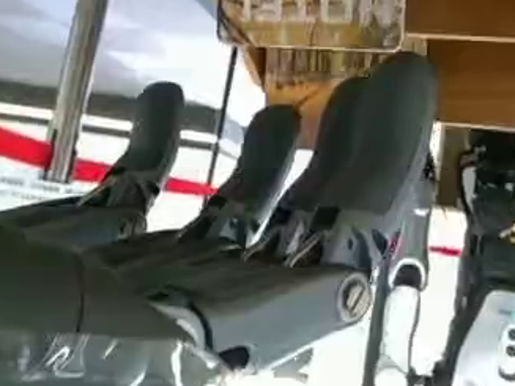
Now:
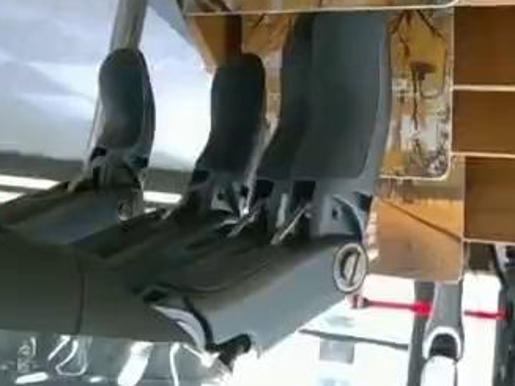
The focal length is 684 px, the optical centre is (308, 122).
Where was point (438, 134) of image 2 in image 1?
[393, 10]
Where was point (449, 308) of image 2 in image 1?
[415, 239]
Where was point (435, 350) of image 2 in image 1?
[400, 280]
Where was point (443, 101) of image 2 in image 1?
out of view
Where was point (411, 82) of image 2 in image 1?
out of view
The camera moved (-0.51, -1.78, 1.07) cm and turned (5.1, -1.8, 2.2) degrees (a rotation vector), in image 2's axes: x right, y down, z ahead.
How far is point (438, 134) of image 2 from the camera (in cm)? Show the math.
Match in image 1: (393, 10)
Lens distortion: small
Corrected for the turn = (393, 10) rotated by (-5.1, 1.8, -2.2) degrees = (411, 68)
Shift in y = 68 - 134 = -66 px
Pixels from centre = 68 - 122 = -54 px
Depth = (focal length · move down - pixels from centre · move ahead) / shift = (684 · (-1.78) - (-54) · 1.07) / (-66) = (-1217.52 - (-57.78)) / (-66) = -1159.74 / (-66) = 17.6 cm
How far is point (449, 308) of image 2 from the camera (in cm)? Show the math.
Match in image 1: (415, 239)
Lens distortion: small
Corrected for the turn = (415, 239) rotated by (-5.1, 1.8, -2.2) degrees = (445, 299)
Shift in y = 299 - 308 = -9 px, too small to triangulate
Estimated depth ≈ 166.2 cm
